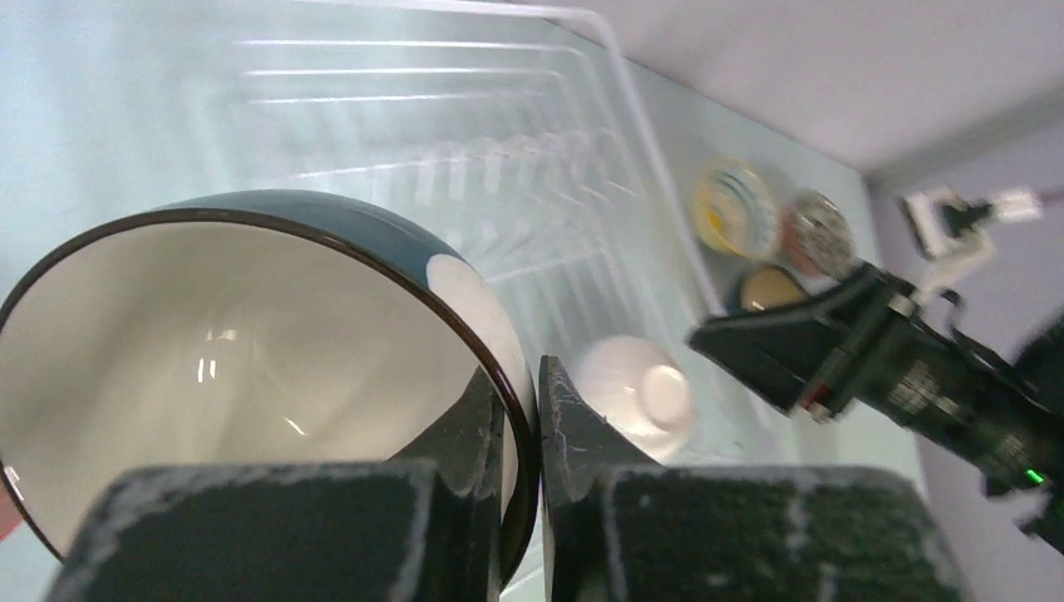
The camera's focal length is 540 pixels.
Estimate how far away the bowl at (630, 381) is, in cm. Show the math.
Physical size ≈ 10.4 cm
Edge pixels: (591, 347), (689, 433)
Size in the image = sqrt((689 - 591)^2 + (433 - 347)^2) = 130 px
Distance from the camera = focal length * physical size / size in the image = 540 * 10.4 / 130 = 43.2 cm
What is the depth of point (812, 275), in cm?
65.1
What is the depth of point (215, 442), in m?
0.155
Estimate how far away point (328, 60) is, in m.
0.453
